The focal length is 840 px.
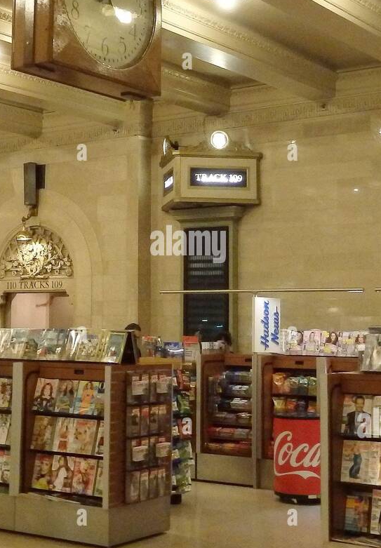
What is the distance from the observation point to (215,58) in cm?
939

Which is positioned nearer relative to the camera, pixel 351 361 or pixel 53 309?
pixel 351 361

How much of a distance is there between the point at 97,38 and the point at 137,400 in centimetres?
299

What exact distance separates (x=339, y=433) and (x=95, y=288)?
728cm

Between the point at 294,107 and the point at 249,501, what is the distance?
17.8 feet

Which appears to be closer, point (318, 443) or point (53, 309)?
point (318, 443)

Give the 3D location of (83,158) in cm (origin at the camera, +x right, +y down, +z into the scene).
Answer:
(-161, -174, 1269)

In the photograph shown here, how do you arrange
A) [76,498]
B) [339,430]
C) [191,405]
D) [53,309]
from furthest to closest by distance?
1. [53,309]
2. [191,405]
3. [76,498]
4. [339,430]

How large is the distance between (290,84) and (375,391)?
576 cm

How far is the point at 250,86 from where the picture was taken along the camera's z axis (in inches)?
456

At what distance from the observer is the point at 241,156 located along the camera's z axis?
37.6 feet

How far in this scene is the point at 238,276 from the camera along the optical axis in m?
11.7

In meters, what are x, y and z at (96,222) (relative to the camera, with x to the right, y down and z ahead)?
(-1.40, -0.76, 12.53)

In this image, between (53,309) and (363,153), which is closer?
(363,153)

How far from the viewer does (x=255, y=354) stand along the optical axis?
9.31 metres

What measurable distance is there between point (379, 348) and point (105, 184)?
7.50 m

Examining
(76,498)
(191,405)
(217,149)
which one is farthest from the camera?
(217,149)

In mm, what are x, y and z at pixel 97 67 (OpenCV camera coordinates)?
(-531, -1187, 4835)

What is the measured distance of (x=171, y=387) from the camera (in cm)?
708

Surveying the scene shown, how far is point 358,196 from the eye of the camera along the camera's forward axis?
35.2 ft

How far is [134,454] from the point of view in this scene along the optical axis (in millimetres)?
6579

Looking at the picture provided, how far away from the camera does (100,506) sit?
6429 millimetres

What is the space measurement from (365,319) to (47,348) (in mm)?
4677
